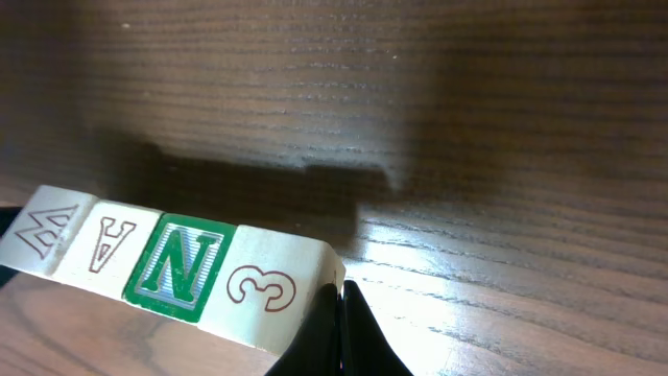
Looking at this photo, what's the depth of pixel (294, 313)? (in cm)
8.7 cm
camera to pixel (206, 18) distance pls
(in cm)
12.2 cm
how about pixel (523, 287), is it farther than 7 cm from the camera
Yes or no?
yes
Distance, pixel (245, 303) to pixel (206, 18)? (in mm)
100 mm
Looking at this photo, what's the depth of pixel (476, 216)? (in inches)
4.4 in
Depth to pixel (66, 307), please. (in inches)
7.3 in
